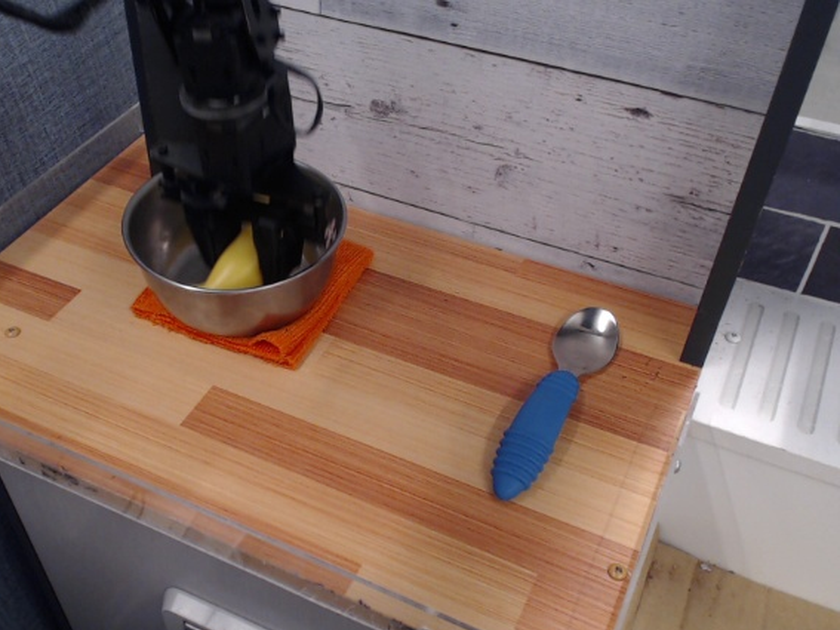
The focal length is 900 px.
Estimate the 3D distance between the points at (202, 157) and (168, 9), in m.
0.07
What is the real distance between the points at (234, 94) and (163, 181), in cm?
8.9
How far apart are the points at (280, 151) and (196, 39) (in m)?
0.08
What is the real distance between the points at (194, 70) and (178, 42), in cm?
1.4
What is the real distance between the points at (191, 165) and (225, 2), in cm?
8.4
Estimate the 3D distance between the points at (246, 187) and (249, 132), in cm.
2.8
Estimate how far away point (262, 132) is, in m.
0.43
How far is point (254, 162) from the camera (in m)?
0.43
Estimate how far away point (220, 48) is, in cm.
38.4
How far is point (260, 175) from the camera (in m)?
0.44
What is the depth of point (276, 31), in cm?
41.0
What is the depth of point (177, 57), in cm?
40.4
